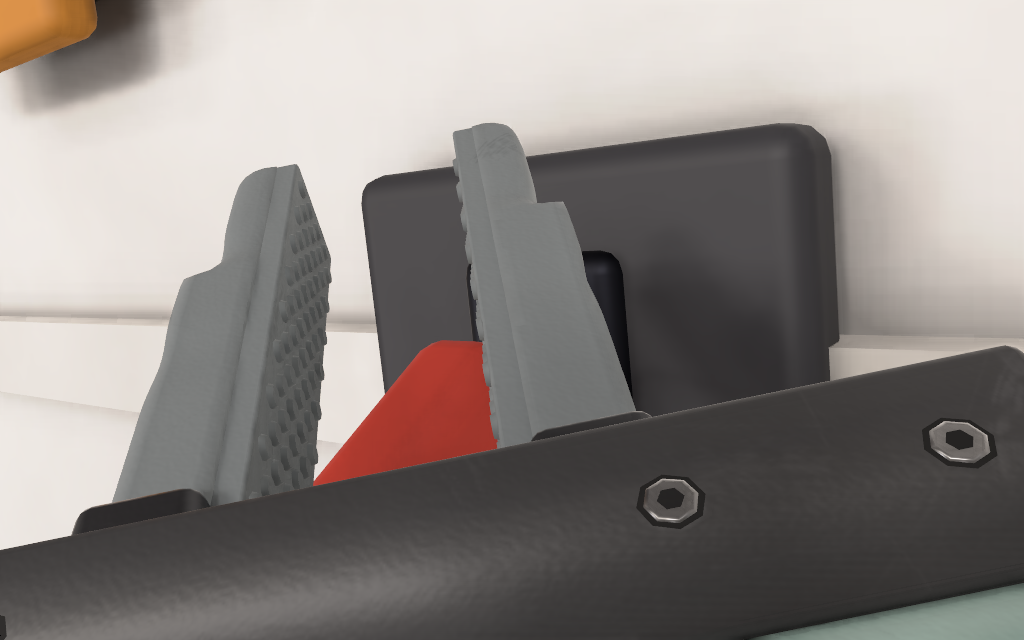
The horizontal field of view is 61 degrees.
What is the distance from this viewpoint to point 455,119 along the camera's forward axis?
266 mm

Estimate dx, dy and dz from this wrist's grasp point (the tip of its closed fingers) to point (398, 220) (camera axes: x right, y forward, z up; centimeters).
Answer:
(-1.2, 10.3, 0.8)

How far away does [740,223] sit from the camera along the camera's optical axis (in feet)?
0.619

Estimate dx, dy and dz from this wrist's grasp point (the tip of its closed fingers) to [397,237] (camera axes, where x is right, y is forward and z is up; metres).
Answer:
(-0.012, 0.105, 0.003)

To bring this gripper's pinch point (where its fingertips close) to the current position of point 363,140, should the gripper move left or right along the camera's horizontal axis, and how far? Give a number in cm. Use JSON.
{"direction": "left", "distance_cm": 2.9}

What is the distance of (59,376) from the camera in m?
0.433

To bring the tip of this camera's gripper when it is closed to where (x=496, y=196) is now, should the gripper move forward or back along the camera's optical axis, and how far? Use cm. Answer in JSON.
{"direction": "back", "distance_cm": 2.6}

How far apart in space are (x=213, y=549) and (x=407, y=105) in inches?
9.03

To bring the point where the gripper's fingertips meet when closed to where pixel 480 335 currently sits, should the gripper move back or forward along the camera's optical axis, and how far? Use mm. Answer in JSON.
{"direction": "back", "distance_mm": 46}

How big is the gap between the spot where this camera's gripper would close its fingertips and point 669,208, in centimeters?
7.6

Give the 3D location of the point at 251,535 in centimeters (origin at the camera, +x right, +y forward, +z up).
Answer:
(-2.0, 6.5, -1.6)

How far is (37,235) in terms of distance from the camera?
17.86 inches

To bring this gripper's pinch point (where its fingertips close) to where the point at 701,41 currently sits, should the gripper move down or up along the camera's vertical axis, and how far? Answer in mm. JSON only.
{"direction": "up", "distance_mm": 47}

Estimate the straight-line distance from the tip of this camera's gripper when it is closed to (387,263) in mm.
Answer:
111

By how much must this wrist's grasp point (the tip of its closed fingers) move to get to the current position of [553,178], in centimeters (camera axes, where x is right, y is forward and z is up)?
(3.2, 6.8, 1.4)

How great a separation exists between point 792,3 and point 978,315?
81 mm

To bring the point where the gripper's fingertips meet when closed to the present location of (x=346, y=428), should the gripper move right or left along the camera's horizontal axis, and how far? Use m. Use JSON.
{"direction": "left", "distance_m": 0.036}

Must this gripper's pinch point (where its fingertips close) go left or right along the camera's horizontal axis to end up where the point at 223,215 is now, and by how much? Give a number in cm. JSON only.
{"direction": "left", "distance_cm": 9.5}

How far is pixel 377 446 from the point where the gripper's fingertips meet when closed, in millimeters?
55
